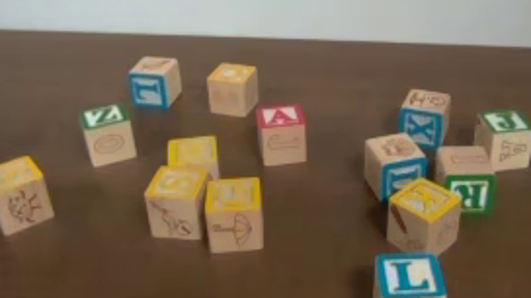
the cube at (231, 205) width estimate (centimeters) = 3
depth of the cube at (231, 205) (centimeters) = 35
